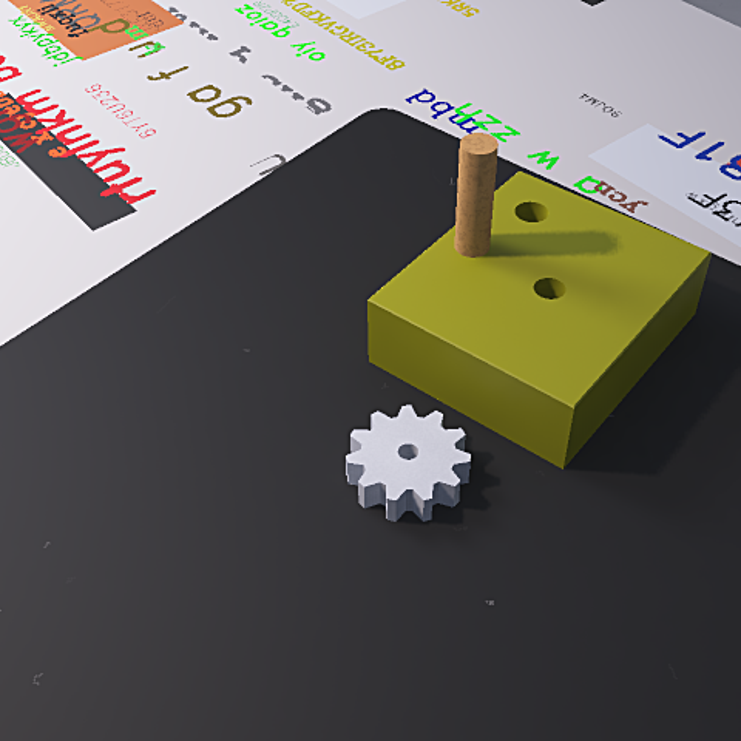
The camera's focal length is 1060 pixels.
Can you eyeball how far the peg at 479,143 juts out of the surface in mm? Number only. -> 44
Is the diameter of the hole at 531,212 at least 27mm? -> No.
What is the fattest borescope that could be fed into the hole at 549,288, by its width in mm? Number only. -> 11
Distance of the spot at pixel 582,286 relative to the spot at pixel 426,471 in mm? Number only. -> 88
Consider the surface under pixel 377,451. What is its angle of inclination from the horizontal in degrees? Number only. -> 0
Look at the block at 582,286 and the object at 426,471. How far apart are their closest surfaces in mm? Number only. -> 12
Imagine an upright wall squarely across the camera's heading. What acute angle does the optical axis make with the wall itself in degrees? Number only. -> 44
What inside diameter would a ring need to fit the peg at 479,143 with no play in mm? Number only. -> 13
